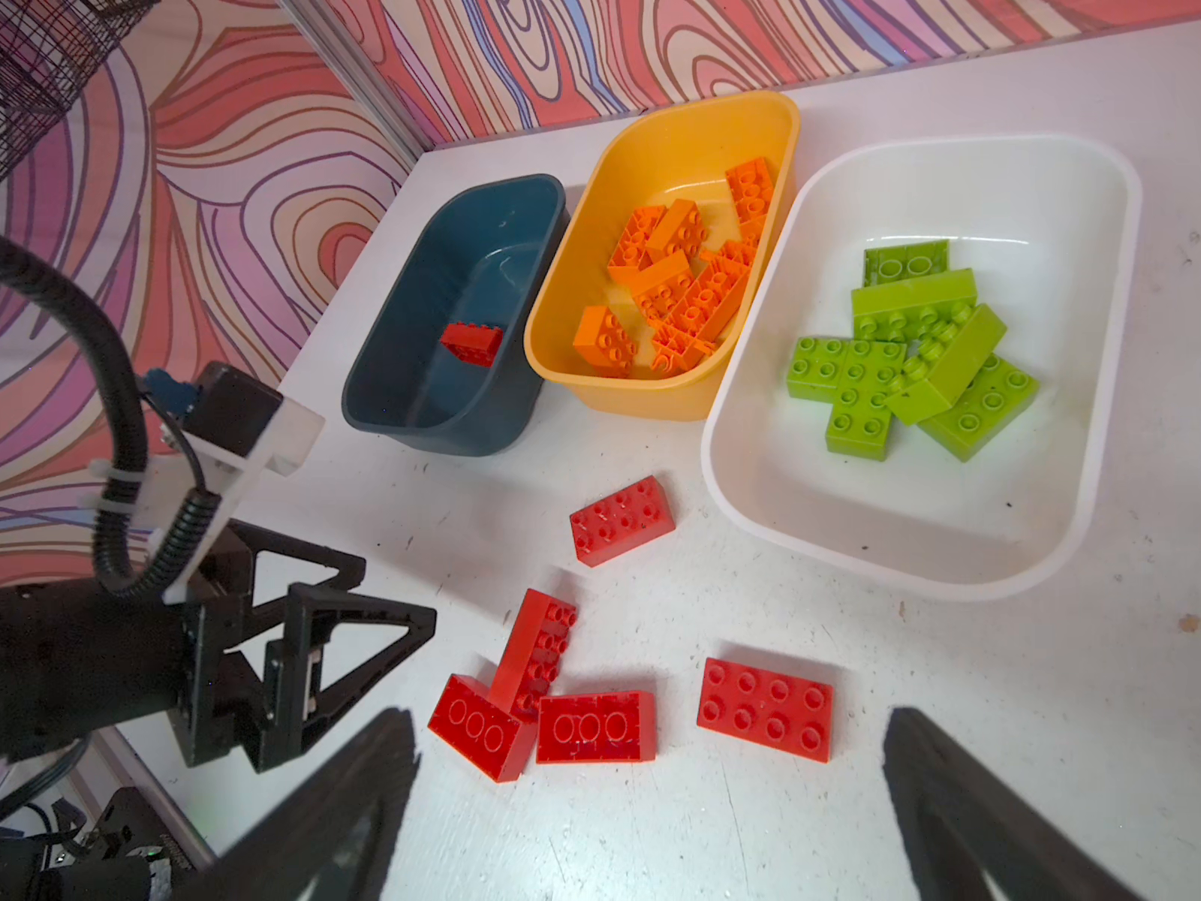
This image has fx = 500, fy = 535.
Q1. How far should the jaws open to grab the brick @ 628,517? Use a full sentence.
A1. The width across the brick @ 628,517 works out to 3.6 cm.

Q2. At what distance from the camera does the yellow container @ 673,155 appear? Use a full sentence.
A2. In camera coordinates, the yellow container @ 673,155 has a depth of 43.6 cm.

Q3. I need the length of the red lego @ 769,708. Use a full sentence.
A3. The longest side of the red lego @ 769,708 is approximately 6.3 cm.

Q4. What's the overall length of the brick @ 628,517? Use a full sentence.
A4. The longest visible dimension of the brick @ 628,517 is 6.6 cm.

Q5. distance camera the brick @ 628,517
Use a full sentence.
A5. From the look of it, the brick @ 628,517 is 32.0 cm from the camera.

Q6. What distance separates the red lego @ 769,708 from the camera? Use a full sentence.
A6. From where the picture was taken, the red lego @ 769,708 is about 24.8 cm away.

